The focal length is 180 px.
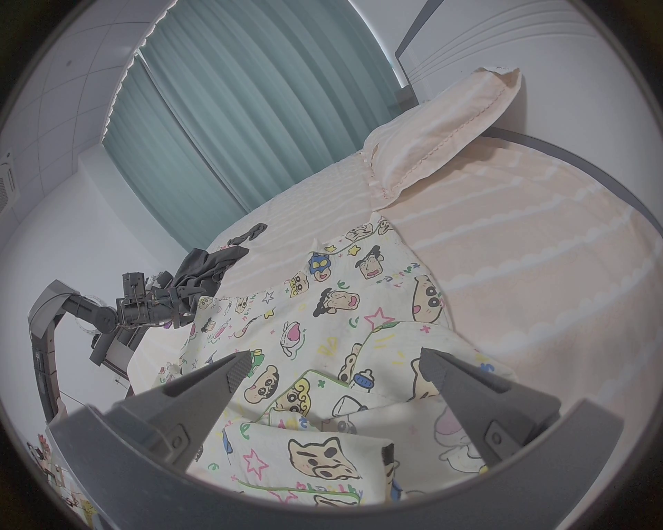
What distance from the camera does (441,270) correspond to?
0.19 metres

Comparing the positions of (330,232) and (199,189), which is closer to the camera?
(330,232)

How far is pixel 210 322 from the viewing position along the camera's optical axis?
384mm

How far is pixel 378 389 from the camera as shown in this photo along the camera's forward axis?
0.12 metres

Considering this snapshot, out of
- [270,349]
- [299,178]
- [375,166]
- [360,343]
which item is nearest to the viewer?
[360,343]

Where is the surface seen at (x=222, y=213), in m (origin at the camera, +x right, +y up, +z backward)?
(-1.224, 0.576, -1.767)

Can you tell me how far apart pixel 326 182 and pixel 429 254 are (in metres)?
0.65

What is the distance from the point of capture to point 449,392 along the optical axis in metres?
0.06

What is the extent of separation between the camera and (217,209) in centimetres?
173.7

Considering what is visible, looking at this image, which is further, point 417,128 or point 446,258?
point 417,128

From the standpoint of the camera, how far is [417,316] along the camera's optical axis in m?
0.15

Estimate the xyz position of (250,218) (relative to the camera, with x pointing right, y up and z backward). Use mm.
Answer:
(-567, 327, -1165)

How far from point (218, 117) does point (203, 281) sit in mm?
1564

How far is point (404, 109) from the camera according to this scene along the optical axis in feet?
3.09

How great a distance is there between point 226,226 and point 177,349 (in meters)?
1.81

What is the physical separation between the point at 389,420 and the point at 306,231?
0.41m

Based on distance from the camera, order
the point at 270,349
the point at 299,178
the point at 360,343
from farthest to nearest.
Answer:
the point at 299,178 → the point at 270,349 → the point at 360,343

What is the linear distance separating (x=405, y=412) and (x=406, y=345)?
55 millimetres

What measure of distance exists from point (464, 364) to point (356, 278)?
17.7cm

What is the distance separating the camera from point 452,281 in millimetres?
171

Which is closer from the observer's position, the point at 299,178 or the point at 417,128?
the point at 417,128

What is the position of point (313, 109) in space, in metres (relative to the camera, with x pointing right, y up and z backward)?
(-0.137, 1.171, -1.074)

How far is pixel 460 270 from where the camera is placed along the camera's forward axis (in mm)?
173
